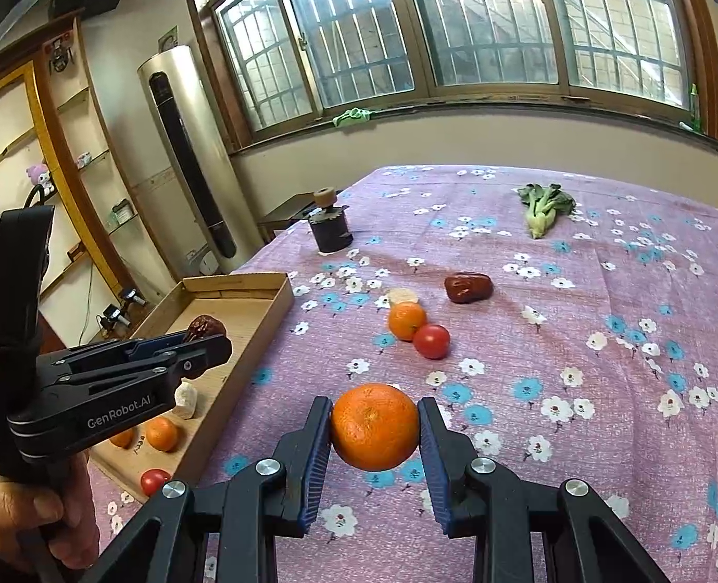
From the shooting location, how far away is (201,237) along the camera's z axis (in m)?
2.138

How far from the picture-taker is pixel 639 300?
24.8 centimetres

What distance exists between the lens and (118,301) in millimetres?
1645

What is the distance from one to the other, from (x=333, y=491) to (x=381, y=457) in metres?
0.132

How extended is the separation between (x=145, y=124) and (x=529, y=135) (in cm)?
217.8

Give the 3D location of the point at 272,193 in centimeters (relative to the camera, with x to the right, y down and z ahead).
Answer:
(-58.3, -66.5, 203.3)

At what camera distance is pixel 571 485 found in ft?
0.190

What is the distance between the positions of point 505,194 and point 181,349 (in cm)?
55.6

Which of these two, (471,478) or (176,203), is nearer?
(471,478)

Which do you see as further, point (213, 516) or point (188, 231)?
point (188, 231)

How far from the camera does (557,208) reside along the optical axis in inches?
16.27

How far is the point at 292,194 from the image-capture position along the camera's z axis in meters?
1.946

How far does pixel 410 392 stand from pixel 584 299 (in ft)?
0.676

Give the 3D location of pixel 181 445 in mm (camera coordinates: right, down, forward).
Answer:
(-176, 145, 252)

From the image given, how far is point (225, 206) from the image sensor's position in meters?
1.876

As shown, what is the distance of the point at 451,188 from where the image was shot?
0.597 meters

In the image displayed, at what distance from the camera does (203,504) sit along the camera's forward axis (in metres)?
0.063

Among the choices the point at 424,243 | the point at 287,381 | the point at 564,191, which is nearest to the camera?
the point at 287,381

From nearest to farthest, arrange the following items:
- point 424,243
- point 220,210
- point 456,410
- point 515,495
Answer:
point 515,495 < point 456,410 < point 424,243 < point 220,210

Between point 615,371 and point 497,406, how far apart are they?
0.363 feet

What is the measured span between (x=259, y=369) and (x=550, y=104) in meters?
1.304

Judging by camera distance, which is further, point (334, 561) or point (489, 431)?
point (489, 431)

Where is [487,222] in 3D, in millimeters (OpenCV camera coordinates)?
(193, -108, 452)
